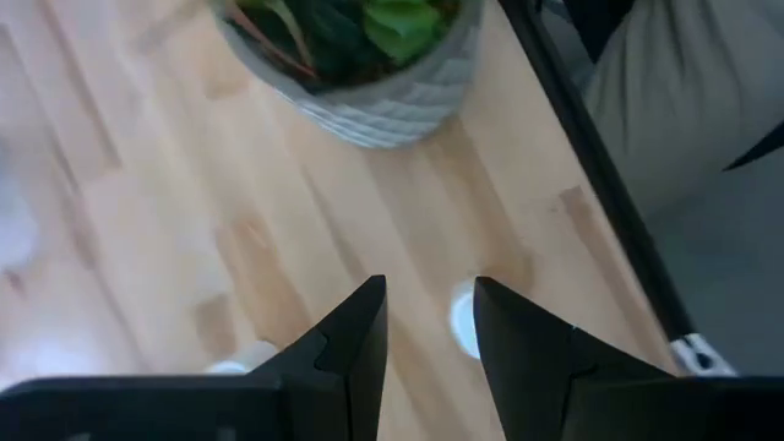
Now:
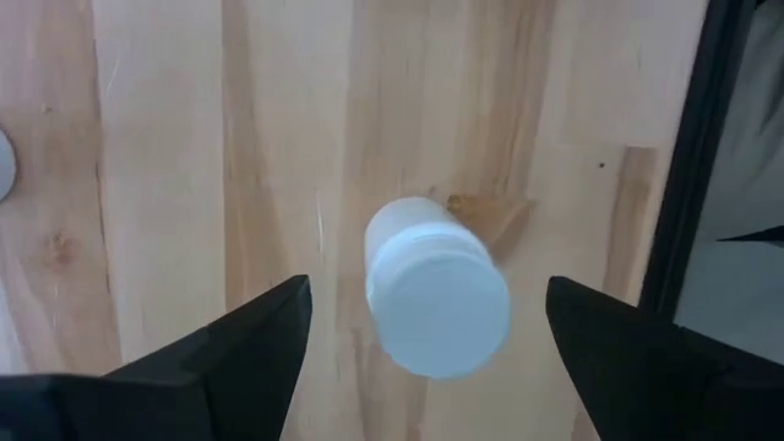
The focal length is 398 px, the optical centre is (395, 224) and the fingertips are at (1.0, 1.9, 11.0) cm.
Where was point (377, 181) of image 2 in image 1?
[440, 283]
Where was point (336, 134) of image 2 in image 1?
[409, 270]
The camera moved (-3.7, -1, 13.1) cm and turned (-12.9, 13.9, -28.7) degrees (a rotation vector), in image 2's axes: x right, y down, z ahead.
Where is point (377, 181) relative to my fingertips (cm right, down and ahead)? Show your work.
Same point in image 1: (440, 283)
Lens distortion: small
Without the rotation = (440, 283) rotated by (12.9, -13.9, 28.7) degrees = (335, 187)
Shift in x = 335 - 377 = -42 px
Pixels from centre = 335 - 395 = -60 px
Depth = (focal length · move right - pixels from centre · move ahead) / shift = (398 · (-3.7) - (-60) · 13.1) / (-42) = (-1472.6 - (-786)) / (-42) = -686.6 / (-42) = 16.3 cm
Right of the camera = (x - centre x) · depth / focal length = (377 - 395) · 16.3 / 398 = -0.7 cm
Down from the camera = (y - centre y) · depth / focal length = (181 - 224) · 16.3 / 398 = -1.8 cm
Offset = (right, down, depth) - fingertips = (-0.7, -1.8, 16.3) - (1.0, 1.9, 11.0) = (-1.7, -3.7, 5.3) cm
Would closing now pinch that exact spot? no
